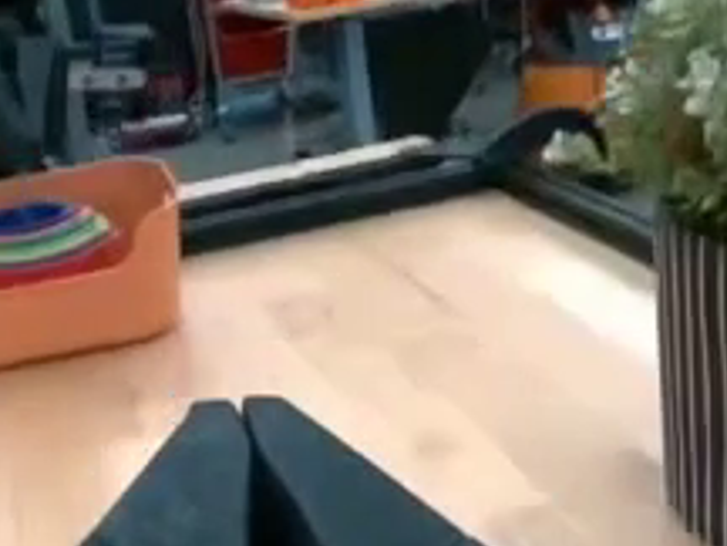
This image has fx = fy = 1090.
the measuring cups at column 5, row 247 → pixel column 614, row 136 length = 36 centimeters
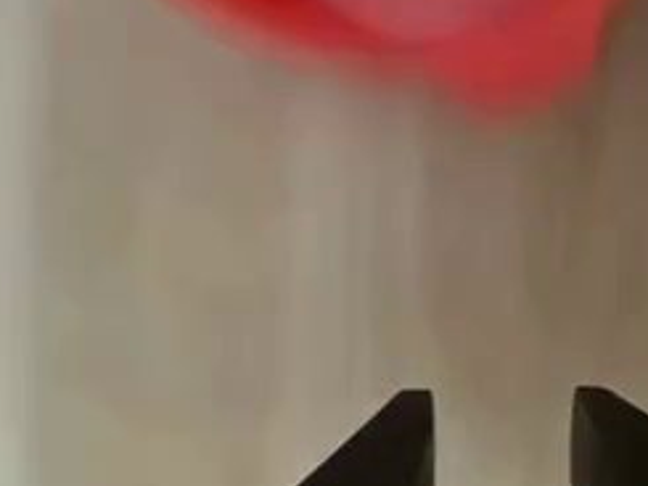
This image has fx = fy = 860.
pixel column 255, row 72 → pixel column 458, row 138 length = 4 centimeters
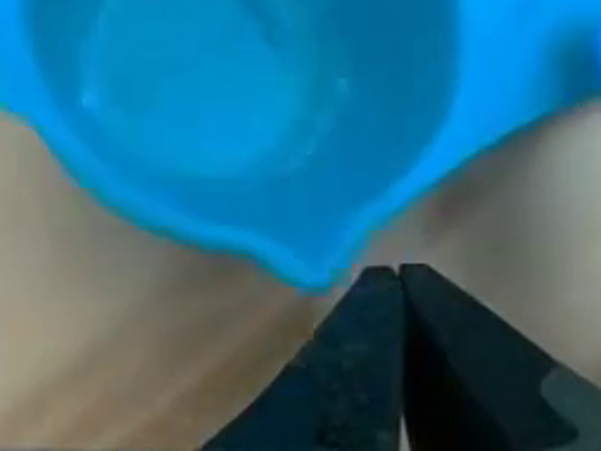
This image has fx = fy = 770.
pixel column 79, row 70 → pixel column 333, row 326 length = 6 centimeters
